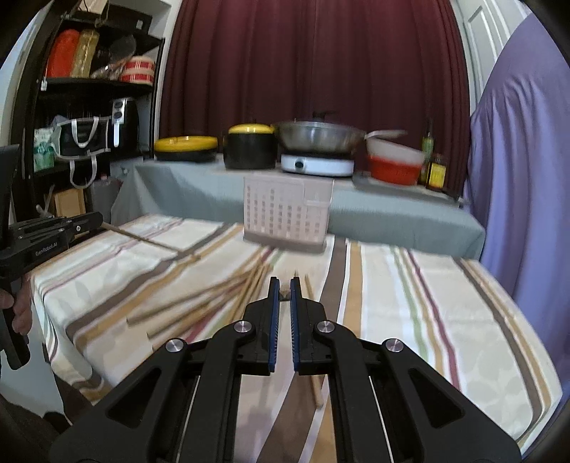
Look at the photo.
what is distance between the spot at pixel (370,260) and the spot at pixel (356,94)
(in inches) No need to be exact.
34
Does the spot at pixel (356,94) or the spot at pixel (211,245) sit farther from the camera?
spot at pixel (356,94)
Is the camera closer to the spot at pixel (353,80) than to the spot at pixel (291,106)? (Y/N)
Y
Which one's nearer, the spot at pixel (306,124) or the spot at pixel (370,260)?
spot at pixel (370,260)
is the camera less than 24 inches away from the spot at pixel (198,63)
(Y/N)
N
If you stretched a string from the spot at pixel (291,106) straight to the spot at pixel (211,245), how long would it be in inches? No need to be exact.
36
